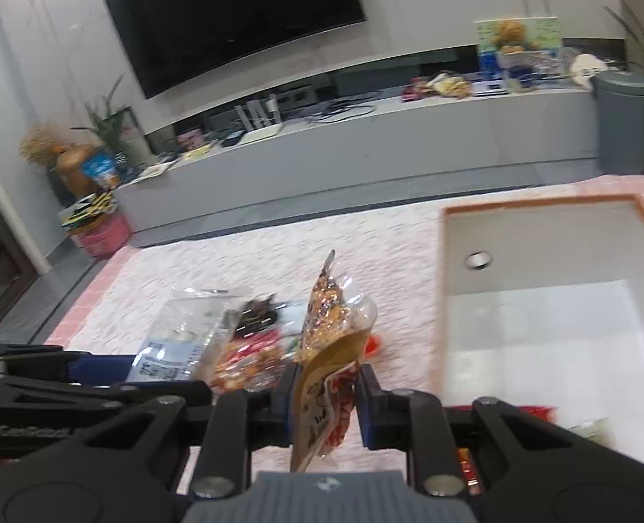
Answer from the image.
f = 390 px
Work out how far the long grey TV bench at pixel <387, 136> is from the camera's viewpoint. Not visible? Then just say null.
1.48 m
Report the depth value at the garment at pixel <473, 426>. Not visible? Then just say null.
null
